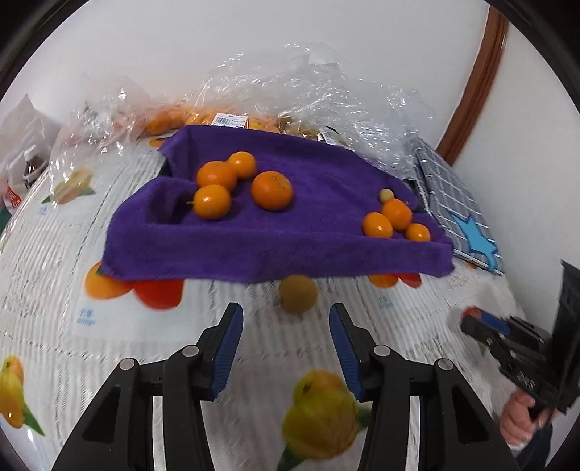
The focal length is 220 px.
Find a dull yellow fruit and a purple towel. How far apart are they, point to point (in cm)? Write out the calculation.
Dull yellow fruit: pixel (297, 293), depth ≈ 14.9 cm
Purple towel: pixel (253, 250), depth ≈ 15.2 cm
Difference across the image ≈ 4.2 cm
Depth difference = 15.2 - 14.9 = 0.3 cm
Straight-line distance = sqrt(difference across the image^2 + depth difference^2) = sqrt(4.2^2 + 0.3^2) = 4.2 cm
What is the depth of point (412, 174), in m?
0.320
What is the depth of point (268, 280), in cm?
17.1
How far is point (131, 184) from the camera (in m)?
0.200
